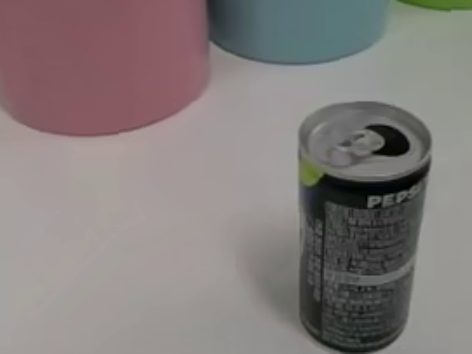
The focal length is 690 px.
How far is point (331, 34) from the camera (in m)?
0.51
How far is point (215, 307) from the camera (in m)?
0.33
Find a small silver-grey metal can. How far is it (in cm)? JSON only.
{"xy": [364, 229], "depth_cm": 26.4}
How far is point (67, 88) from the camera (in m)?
0.42
